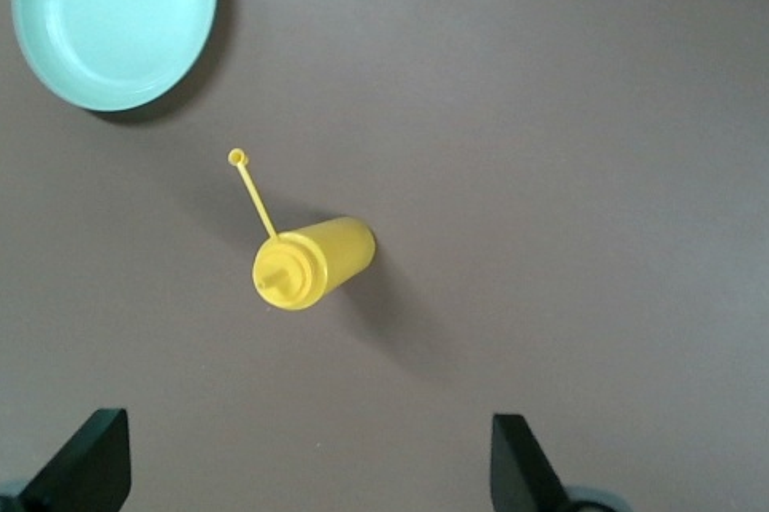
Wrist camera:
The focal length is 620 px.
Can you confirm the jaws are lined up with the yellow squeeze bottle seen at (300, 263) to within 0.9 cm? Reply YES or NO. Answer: NO
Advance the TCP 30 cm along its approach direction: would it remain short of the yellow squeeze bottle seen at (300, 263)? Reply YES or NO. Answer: NO
